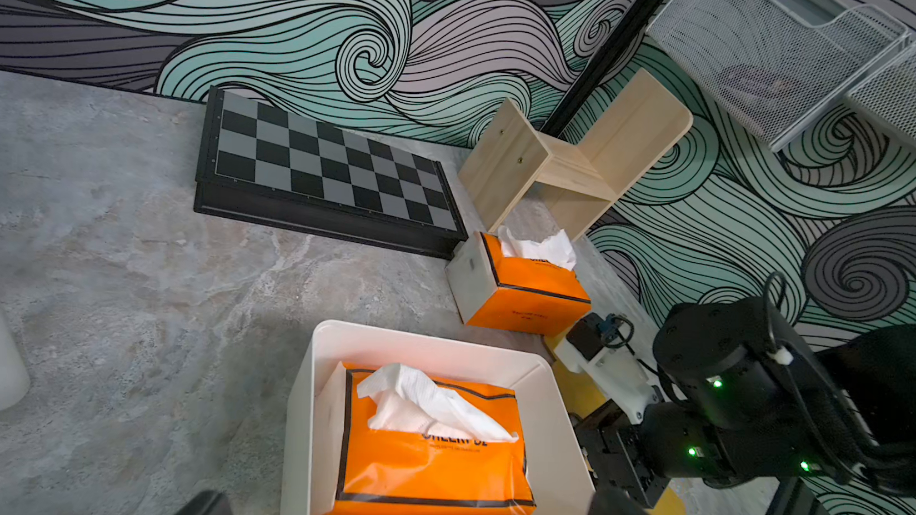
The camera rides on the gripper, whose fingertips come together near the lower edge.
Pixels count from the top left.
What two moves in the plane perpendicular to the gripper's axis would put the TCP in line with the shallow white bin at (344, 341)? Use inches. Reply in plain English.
The in-plane displacement from the gripper axis to the shallow white bin at (344, 341) amounts to 1.8 inches to the left and 2.4 inches down.

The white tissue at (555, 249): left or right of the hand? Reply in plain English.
To center on the white tissue at (555, 249), the arm must translate right.

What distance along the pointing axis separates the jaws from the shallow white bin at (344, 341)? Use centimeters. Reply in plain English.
The fingertips would draw level with the shallow white bin at (344, 341) after a forward move of 16.3 centimeters.

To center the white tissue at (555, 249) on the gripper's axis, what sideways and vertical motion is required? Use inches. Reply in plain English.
The sideways and vertical offset from the gripper's axis to the white tissue at (555, 249) is 7.0 inches to the right and 2.7 inches down.

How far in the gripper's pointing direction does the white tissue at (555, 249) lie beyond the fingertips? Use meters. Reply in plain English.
The approach depth from the fingertips to the white tissue at (555, 249) is about 0.365 meters.

